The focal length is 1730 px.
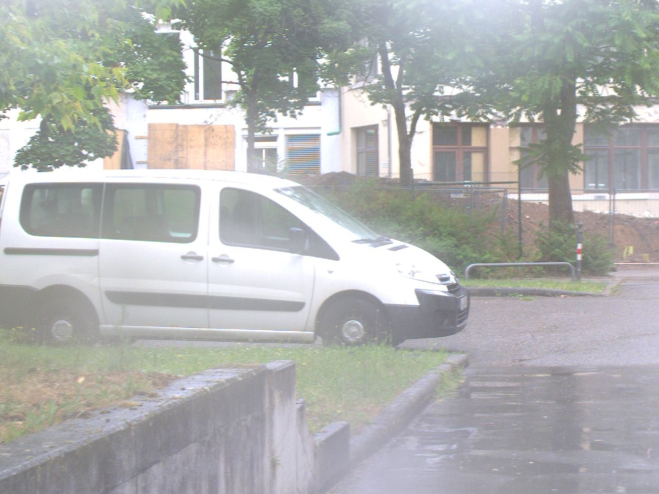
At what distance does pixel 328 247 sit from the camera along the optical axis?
16.9m

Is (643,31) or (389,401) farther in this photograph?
(643,31)

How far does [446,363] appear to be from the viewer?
49.8ft

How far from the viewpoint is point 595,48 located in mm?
31480

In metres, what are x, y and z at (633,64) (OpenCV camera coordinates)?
(5.50, -3.28, 31.28)

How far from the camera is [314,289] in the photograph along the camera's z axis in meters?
16.8

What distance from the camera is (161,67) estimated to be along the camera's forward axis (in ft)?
108

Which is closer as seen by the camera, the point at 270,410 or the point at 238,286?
the point at 270,410

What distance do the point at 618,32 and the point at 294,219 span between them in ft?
51.9

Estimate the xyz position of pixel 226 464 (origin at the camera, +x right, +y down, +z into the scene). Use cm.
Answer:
(-42, 89, 712)

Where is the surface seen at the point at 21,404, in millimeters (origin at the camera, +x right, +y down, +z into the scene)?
(-1179, 596, 6602)

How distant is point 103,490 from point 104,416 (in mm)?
922

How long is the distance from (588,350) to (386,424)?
6554 millimetres

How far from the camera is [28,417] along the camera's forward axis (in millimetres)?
6178

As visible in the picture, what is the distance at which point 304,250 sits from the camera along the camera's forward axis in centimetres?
1685

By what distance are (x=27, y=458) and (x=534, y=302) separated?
19664mm

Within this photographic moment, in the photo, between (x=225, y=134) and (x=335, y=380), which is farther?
(x=225, y=134)

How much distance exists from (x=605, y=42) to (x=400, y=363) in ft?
60.4

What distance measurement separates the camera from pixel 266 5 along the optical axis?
104 feet

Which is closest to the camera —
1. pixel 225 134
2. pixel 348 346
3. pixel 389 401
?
pixel 389 401

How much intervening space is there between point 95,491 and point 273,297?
451 inches

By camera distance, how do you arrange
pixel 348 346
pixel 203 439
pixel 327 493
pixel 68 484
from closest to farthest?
pixel 68 484
pixel 203 439
pixel 327 493
pixel 348 346

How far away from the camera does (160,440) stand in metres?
6.27
